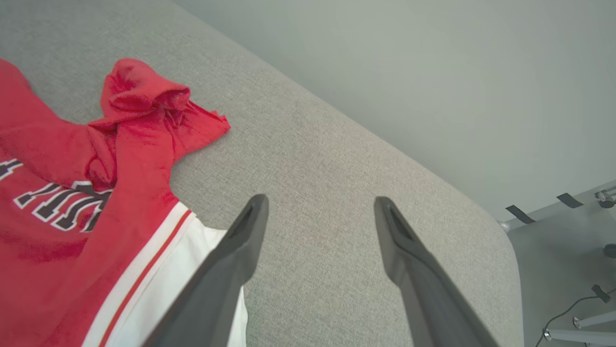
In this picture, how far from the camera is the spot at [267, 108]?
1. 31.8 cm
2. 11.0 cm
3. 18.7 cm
1
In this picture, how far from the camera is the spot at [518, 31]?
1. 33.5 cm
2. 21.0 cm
1
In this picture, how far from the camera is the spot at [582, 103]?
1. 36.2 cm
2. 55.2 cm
1
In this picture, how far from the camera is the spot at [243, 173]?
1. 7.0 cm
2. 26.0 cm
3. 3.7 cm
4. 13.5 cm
2
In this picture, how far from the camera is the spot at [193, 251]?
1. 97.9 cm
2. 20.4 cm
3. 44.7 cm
2
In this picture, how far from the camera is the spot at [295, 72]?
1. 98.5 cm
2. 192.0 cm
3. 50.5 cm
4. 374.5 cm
3
